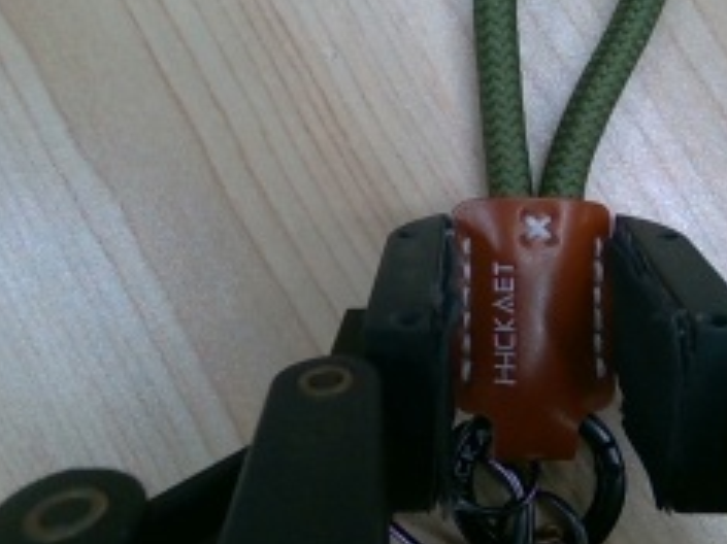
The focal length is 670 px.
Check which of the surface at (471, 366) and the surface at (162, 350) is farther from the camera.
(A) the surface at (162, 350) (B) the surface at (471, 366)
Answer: A
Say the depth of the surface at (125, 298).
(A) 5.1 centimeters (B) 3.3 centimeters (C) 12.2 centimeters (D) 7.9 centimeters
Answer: C
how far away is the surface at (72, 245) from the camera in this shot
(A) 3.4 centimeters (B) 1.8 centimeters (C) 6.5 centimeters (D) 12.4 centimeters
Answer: D
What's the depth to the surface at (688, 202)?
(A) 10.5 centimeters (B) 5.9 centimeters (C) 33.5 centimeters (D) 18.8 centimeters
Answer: A
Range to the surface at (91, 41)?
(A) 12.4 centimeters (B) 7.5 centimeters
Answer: A
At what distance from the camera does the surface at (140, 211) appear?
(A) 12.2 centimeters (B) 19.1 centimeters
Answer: A
